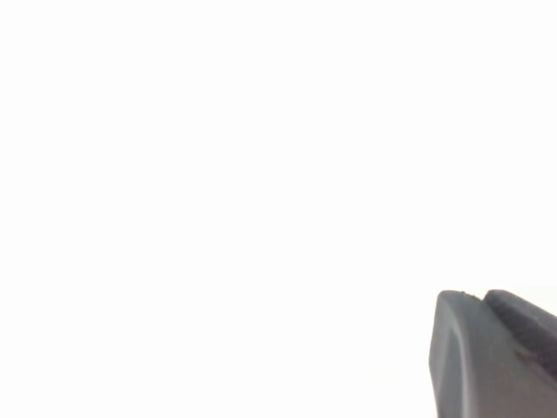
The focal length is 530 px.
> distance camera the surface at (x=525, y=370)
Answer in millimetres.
79
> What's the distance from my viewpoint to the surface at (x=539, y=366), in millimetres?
81
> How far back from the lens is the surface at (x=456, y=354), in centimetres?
9
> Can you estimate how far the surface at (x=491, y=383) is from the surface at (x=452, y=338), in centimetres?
2
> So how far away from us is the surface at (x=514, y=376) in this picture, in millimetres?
77
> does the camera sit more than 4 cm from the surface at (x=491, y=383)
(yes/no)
yes
